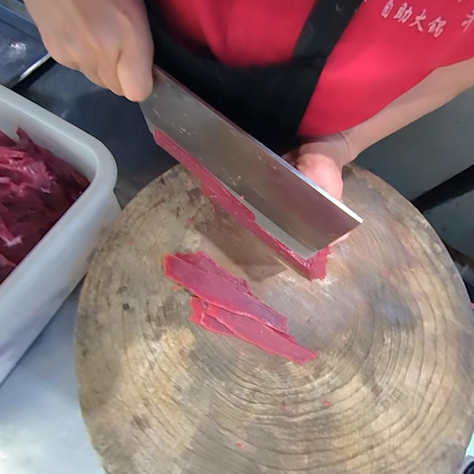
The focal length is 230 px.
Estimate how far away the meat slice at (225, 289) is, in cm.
23.9
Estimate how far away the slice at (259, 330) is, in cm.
22.9
